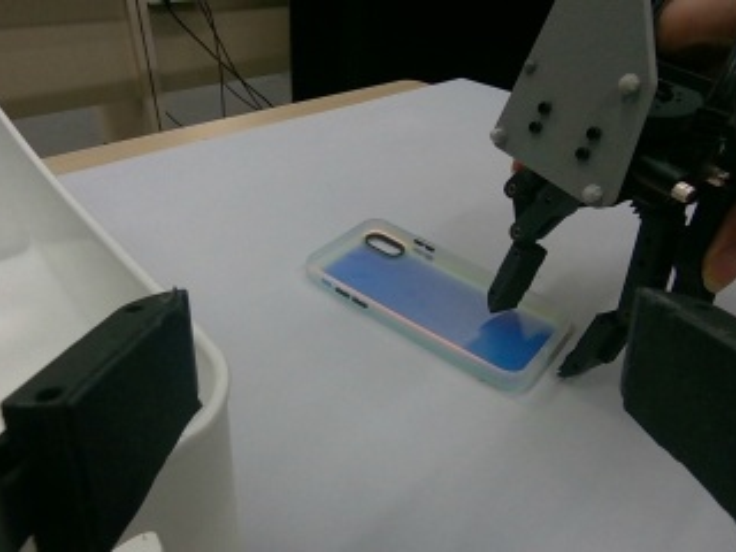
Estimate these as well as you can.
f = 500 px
delta depth the spot at pixel [256, 295] vs the spot at pixel [461, 488]?
[A] 1.7 inches
[B] 7.7 inches
[C] 16.1 inches
[D] 3.7 inches

D

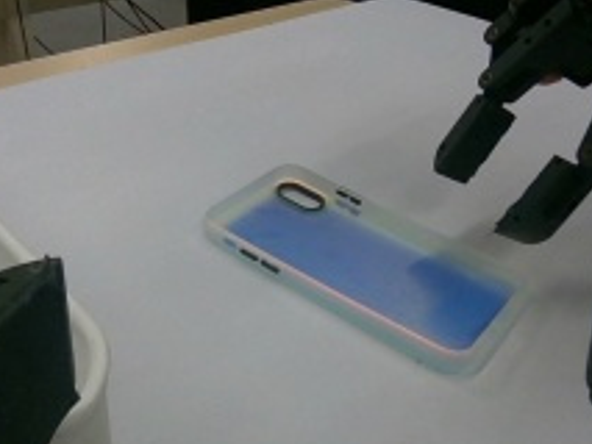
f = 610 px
delta depth the spot at pixel [187, 92] vs the spot at pixel [440, 400]?
[A] 4.0 inches
[B] 8.7 inches

B

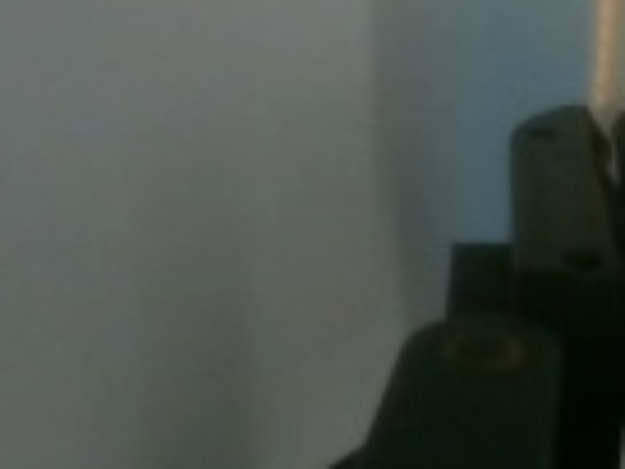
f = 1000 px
delta depth the spot at pixel [75, 103] vs the spot at pixel [521, 393]?
[A] 2.4 inches
[B] 1.1 inches
[C] 5.1 inches

A

